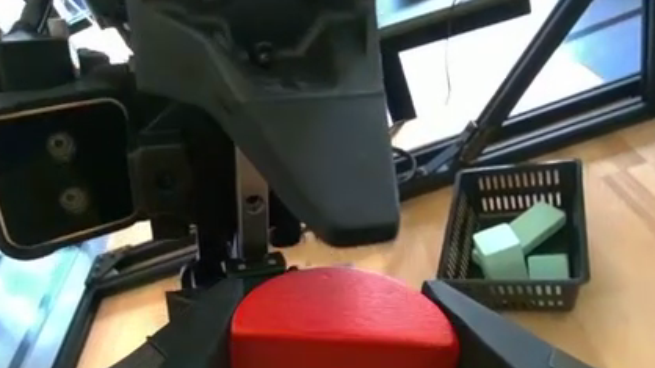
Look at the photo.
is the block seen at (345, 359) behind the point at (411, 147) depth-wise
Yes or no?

no

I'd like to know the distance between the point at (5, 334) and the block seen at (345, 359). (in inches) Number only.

110.2

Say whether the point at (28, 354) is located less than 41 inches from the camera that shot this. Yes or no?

no

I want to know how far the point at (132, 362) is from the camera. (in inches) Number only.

2.5

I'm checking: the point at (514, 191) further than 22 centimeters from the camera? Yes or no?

yes

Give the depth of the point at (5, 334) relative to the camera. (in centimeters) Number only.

229.0

